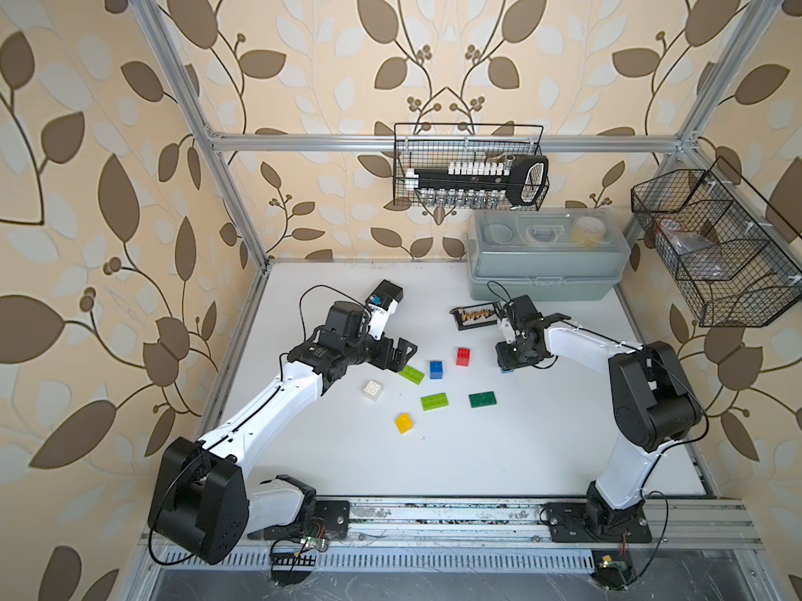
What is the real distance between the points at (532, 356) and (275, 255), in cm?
90.2
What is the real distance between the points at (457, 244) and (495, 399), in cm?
52.3
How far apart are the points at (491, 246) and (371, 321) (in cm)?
41.7
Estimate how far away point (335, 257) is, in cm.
126.3
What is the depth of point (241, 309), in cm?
116.6
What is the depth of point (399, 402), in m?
0.924
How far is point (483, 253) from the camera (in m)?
0.973
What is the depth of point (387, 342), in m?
0.722
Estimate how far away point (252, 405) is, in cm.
49.6
